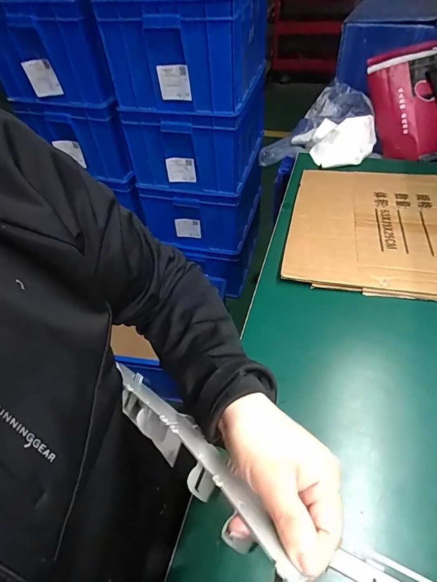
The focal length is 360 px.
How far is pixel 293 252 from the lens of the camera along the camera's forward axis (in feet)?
2.212

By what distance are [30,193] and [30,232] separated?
0.023m

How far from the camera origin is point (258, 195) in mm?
1782

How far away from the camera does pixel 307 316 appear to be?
2.021 feet

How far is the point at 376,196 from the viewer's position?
2.546 ft

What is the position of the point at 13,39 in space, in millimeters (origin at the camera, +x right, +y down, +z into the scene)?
(-618, -758, 1094)

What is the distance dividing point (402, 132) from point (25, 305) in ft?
3.145

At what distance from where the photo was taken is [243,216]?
1.579m

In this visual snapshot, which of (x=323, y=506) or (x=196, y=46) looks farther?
(x=196, y=46)

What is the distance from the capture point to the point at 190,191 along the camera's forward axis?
52.43 inches

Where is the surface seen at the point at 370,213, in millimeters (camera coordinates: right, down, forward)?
(310, -157, 742)

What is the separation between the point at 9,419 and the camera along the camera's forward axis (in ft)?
0.659

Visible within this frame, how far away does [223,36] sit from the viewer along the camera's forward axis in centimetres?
98.2

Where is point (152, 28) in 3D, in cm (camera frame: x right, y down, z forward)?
(-17.8, -71.3, 98.8)

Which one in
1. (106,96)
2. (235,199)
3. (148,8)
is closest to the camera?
(148,8)

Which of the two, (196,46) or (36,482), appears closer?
(36,482)

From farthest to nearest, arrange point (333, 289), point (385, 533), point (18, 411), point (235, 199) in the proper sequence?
1. point (235, 199)
2. point (333, 289)
3. point (385, 533)
4. point (18, 411)

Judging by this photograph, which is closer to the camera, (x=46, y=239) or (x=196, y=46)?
(x=46, y=239)

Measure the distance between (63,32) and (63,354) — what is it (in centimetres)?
120.2

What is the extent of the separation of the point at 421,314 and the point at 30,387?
57.4 centimetres

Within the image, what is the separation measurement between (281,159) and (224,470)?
2.984ft

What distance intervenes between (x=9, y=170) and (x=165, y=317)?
197 mm

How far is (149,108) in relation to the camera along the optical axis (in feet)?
3.806
